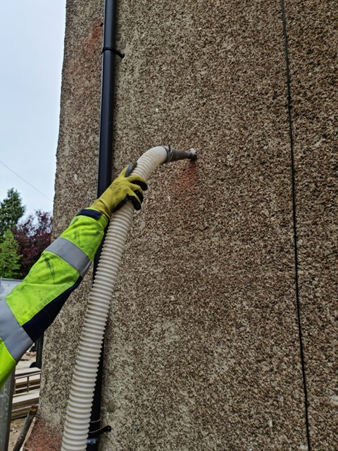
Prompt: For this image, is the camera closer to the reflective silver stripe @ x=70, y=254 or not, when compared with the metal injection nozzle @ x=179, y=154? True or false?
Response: True

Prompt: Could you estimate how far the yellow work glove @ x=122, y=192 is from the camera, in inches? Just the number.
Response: 57.5

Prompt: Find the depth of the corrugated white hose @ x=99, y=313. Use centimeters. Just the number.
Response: 141.4

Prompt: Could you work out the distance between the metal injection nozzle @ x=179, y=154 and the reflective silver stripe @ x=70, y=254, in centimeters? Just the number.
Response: 57.2

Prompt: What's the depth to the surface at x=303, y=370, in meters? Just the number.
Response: 1.297

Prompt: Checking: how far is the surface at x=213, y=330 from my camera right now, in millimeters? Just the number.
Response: 1519

